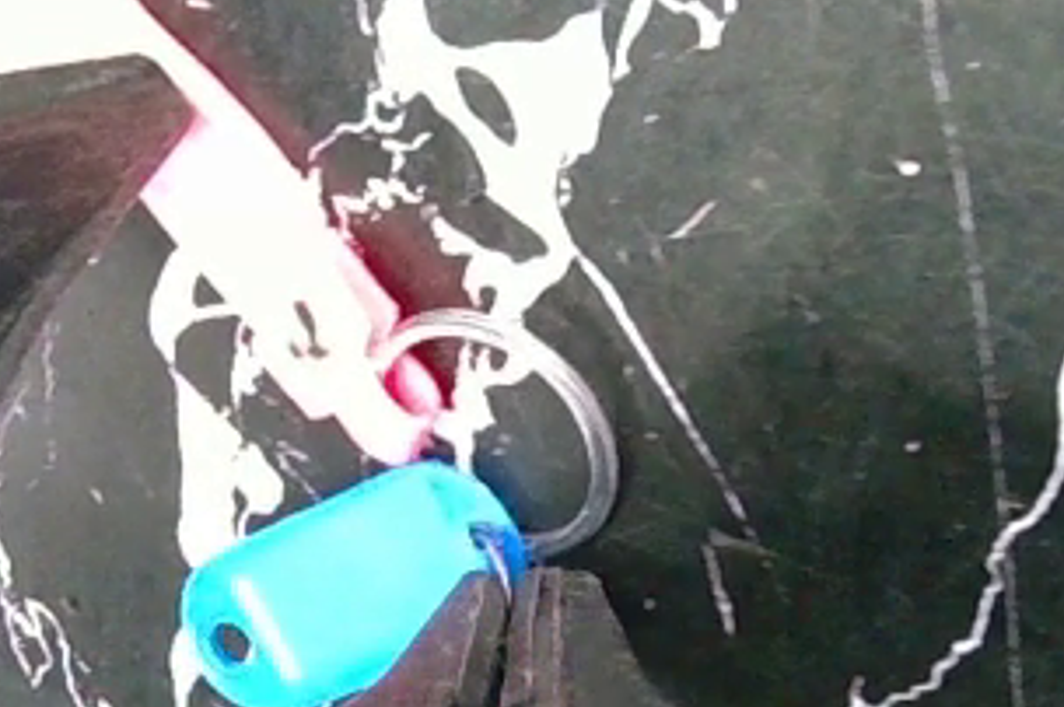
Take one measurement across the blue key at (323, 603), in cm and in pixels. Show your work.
Physical size ≈ 3.8 cm
Endpoints: (205, 663), (505, 513)
Apparent size = √((505 − 205)² + (663 − 513)²) = 335 px
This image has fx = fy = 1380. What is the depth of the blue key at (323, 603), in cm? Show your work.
Distance from the camera = focal length × physical size ÷ apparent size = 1380 × 3.8 ÷ 335 = 15.7 cm
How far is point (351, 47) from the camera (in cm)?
14.6
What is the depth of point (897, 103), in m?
0.120
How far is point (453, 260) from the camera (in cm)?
14.8
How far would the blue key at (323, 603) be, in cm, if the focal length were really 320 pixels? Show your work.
Distance from the camera = focal length × physical size ÷ apparent size = 320 × 3.8 ÷ 335 = 3.6 cm
